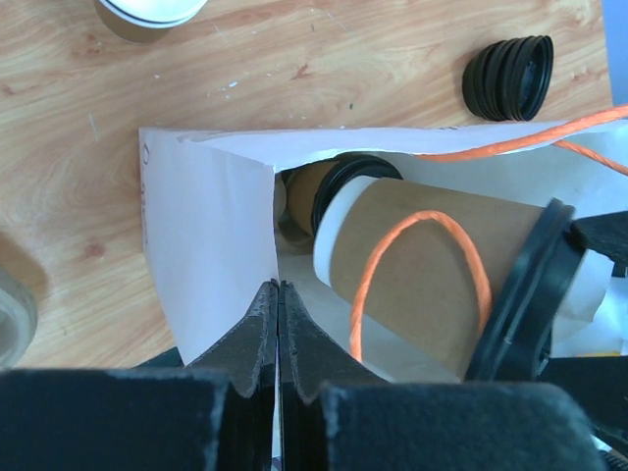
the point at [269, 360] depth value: 0.08 m.
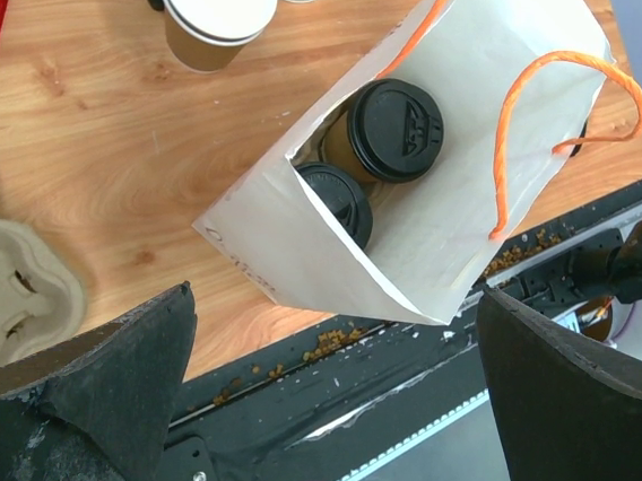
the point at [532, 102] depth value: 0.34 m.
